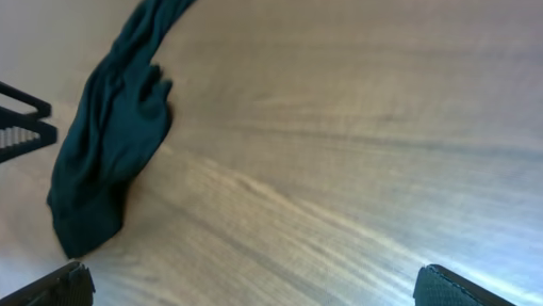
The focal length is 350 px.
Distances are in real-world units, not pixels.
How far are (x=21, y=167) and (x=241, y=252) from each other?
2.220 feet

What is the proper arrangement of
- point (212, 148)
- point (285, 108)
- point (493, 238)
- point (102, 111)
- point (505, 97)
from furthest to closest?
point (102, 111)
point (212, 148)
point (285, 108)
point (505, 97)
point (493, 238)

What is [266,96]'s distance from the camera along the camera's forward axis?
19.00 inches

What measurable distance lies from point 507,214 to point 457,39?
19.6 centimetres

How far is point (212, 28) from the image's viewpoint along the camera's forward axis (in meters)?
0.64

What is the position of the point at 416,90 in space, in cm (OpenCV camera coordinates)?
(15.4, -6.7, 37.6)

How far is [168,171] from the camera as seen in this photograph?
511 mm

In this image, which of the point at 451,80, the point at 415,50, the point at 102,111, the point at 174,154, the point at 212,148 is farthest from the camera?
the point at 102,111

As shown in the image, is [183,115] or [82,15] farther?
[82,15]

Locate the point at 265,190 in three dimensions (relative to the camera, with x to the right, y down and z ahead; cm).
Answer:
(-0.8, 4.4, 41.0)

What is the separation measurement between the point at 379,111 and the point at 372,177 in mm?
78

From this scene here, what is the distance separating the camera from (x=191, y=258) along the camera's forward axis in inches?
16.40

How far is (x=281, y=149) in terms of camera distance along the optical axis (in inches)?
16.81

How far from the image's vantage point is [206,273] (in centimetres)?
39.7

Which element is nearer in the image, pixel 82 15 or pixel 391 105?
pixel 391 105

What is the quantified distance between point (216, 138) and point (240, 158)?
61 mm

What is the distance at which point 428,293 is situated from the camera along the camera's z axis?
0.09 metres

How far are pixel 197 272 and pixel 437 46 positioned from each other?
374 millimetres

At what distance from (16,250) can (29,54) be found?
477mm

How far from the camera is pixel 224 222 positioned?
0.42m

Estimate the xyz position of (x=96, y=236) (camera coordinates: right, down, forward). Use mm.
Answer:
(-264, 125, 503)

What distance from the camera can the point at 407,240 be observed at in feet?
1.02

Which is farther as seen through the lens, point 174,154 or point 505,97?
point 174,154
